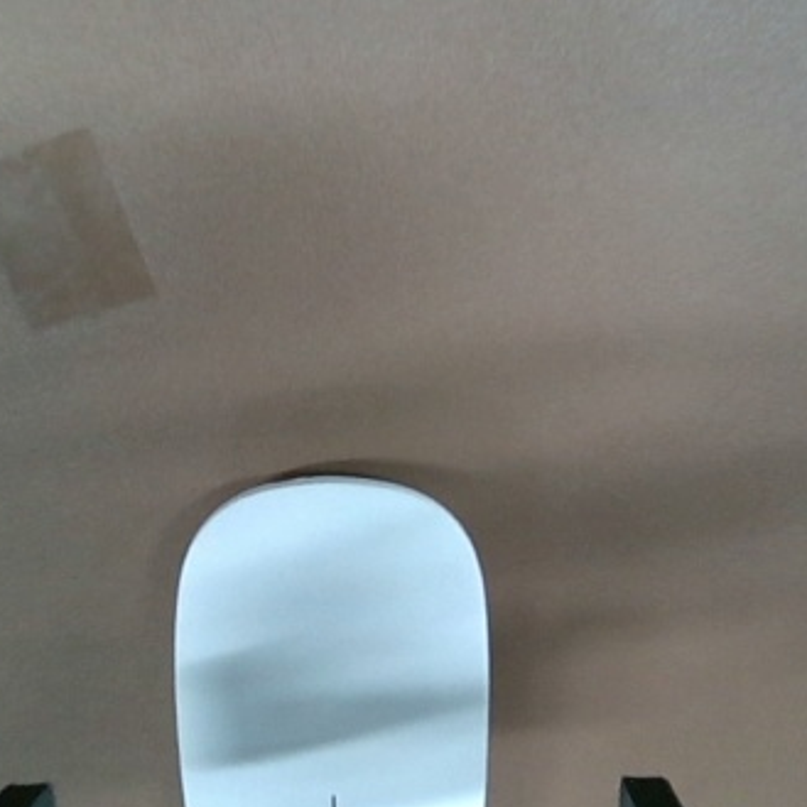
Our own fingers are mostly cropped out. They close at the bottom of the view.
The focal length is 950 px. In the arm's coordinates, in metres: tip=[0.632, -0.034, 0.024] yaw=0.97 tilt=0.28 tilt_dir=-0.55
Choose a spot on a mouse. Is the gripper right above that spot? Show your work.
Mouse: at (334, 737)
Where the gripper would land: (347, 719)
Gap right in the image ≈ -0.002 m
Gap up in the image ≈ -0.004 m
Image right, in the arm's axes = (cos(yaw), sin(yaw)) = (cos(0.97), sin(0.97)) = (0.565, 0.825)
Image up, in the arm's axes = (-sin(yaw), cos(yaw)) = (-0.825, 0.565)
Move = gap right × image right + gap up × image up = -0.002 × (0.565, 0.825) + (-0.004) × (-0.825, 0.565) = (0.002, -0.004) m
Goal = tip + move = (0.632, -0.034) + (0.002, -0.004) = (0.634, -0.038) m
Distance to move = √(0.002² + (-0.004)²) = 0.004 m
Lined up (within 0.02 m)? 0.004 < 0.02, so yes
